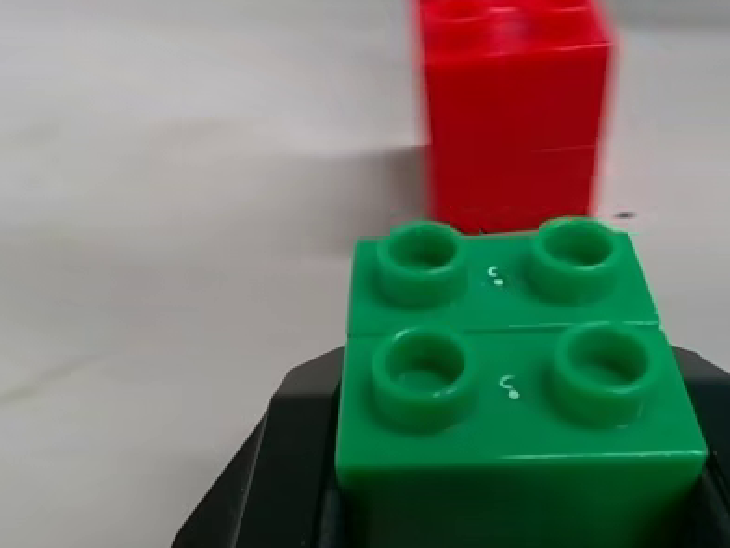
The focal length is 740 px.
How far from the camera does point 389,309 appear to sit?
0.08 meters

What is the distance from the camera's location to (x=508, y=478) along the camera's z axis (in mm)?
64

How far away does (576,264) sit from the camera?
0.08m

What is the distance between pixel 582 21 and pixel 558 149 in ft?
0.07

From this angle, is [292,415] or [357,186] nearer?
[292,415]

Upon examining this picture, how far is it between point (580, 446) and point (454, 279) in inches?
0.94

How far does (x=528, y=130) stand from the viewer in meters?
0.12

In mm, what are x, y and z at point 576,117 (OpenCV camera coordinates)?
(35, -26, 121)

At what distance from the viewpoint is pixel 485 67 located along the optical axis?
11.5 centimetres

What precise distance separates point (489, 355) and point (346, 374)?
0.01 m

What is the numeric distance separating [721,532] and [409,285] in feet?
0.13

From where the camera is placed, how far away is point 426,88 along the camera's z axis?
11.9 centimetres

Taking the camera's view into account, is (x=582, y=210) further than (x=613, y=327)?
Yes

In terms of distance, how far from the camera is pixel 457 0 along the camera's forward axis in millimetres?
124

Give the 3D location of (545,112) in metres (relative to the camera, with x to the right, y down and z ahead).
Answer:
(0.030, -0.027, 0.120)

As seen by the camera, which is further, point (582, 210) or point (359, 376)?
point (582, 210)

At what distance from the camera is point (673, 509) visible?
65 millimetres

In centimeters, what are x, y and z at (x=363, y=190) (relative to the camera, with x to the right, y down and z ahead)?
(0.0, -1.7, 15.0)

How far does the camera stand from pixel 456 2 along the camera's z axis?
0.408 feet

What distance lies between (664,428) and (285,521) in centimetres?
3.5
